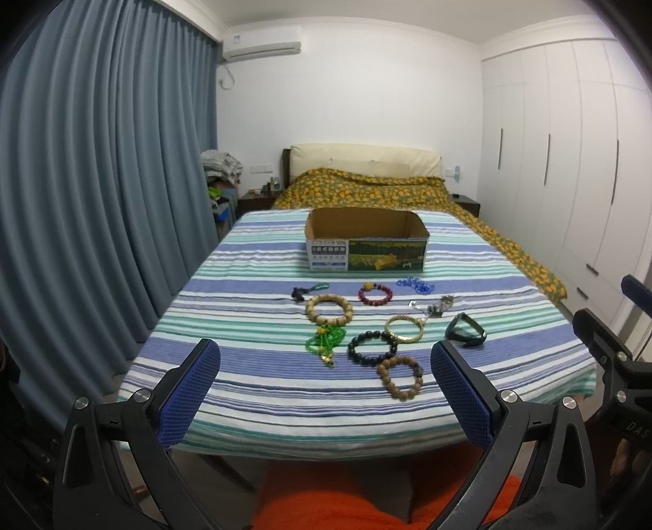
Q: Along the viewing direction, how far away is the surface at [300, 431]?
A: 0.25 m
Q: Quick one: the surface at [304, 71] or the surface at [168, 233], which is farther out from the camera?
A: the surface at [304, 71]
Q: I'm trying to tell which is farther from the camera, the surface at [263, 95] or the surface at [199, 364].
A: the surface at [263, 95]
Q: Estimate the distance from the camera to the surface at [522, 293].
A: 0.47 m
Q: How far does the surface at [498, 135] lie from the point of view of this shot?
A: 2.01 m
